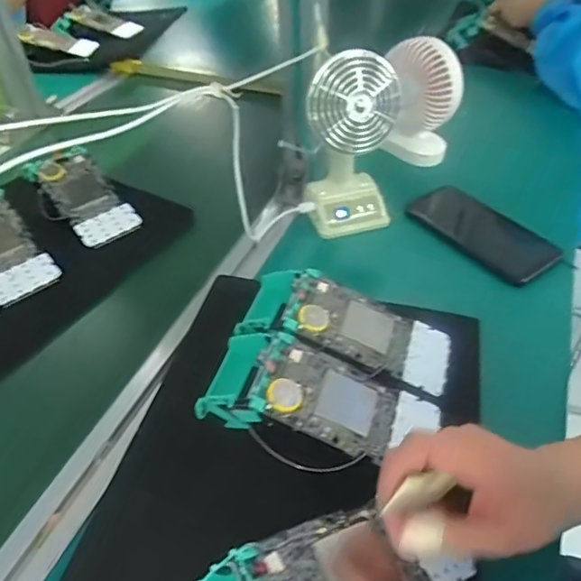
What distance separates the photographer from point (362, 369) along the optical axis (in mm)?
397

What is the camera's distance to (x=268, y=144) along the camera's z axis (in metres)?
0.67

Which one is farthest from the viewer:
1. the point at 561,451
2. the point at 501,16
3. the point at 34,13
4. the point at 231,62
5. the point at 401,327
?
the point at 231,62

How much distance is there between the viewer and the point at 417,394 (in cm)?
39.8

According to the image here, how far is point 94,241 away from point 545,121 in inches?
28.00

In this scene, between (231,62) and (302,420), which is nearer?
(302,420)

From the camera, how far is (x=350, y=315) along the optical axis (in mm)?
432

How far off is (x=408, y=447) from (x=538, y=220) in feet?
2.76

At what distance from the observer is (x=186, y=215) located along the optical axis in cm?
60.7

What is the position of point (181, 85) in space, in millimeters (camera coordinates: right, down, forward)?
(-198, -374, 943)

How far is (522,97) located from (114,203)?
70.9cm

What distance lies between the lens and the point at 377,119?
486 mm

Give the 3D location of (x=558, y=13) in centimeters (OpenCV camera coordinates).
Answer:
(46.3, -47.9, 89.3)

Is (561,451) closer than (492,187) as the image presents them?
Yes

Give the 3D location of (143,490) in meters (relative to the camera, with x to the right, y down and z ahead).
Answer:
(-0.106, 0.145, 0.374)

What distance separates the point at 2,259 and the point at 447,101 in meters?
0.53

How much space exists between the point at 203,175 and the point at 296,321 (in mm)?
663

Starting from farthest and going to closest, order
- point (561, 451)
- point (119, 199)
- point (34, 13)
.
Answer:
point (34, 13), point (119, 199), point (561, 451)

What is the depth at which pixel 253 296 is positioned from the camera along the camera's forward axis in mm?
488

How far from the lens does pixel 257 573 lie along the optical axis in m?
0.28

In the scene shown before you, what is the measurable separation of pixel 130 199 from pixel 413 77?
0.37 meters

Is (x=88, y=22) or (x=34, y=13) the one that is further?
(x=34, y=13)

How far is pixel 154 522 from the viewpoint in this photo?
372 mm
